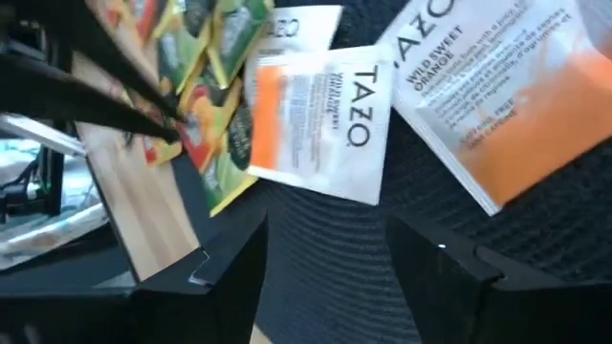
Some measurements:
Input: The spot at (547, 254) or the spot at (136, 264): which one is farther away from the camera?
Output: The spot at (136, 264)
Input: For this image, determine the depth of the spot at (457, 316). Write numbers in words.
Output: Three inches
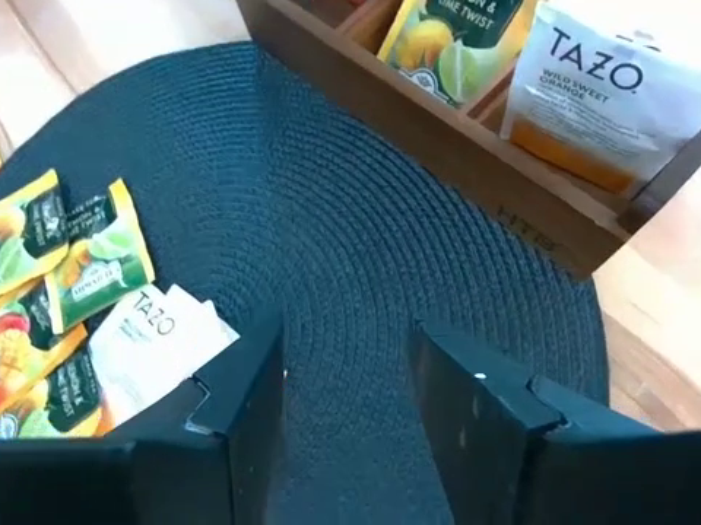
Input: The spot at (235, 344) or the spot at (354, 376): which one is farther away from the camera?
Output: The spot at (354, 376)
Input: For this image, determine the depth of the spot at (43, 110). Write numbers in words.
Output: Twelve inches
